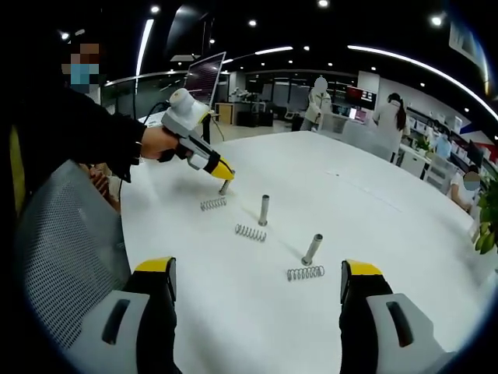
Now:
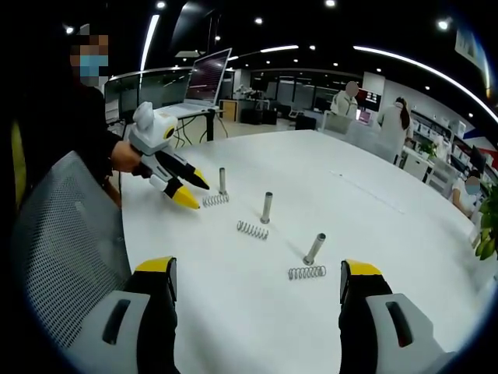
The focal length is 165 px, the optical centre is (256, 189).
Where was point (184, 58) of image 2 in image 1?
[179, 62]
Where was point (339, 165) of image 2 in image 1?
[336, 165]
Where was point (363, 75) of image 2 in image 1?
[358, 75]
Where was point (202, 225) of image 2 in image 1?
[201, 229]
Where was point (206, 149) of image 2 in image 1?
hidden
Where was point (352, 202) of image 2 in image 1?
[350, 201]
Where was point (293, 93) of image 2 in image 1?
[289, 95]
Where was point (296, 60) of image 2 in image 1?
[290, 61]
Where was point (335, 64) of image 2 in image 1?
[330, 64]
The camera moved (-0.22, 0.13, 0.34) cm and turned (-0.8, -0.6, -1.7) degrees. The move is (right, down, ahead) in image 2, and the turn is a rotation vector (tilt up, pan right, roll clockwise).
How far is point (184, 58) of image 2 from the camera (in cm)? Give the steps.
In image 1: (179, 62)
Lens distortion: too large to triangulate
Depth ≈ 397.4 cm
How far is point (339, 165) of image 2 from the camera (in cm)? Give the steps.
In image 1: (336, 165)
Lens distortion: too large to triangulate
Depth ≈ 57.6 cm
